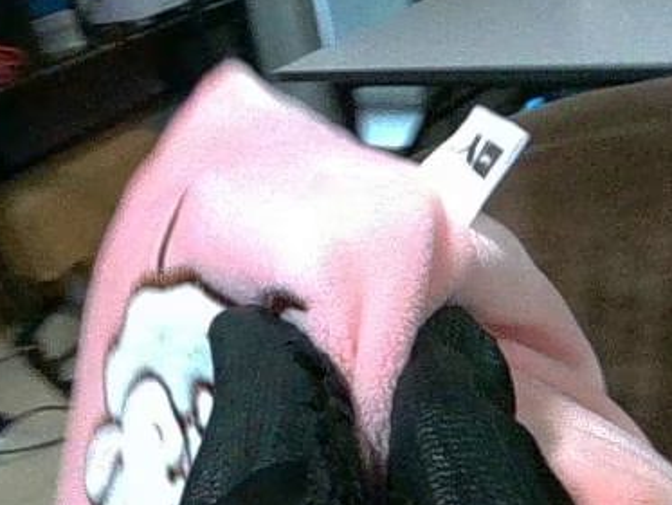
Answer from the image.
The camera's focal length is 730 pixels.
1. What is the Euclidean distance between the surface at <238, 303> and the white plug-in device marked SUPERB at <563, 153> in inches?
Can't see any white plug-in device marked SUPERB
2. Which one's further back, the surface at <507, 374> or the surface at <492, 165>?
The surface at <492, 165>
